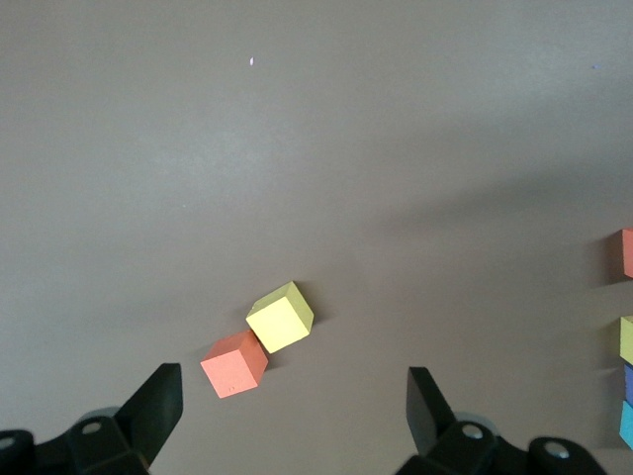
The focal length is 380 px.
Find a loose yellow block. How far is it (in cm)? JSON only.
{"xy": [280, 315], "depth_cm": 48.6}
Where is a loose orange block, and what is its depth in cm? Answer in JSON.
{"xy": [234, 362], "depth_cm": 50.7}
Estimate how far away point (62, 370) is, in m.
0.608
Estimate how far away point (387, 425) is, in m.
0.581
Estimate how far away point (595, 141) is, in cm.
45.8
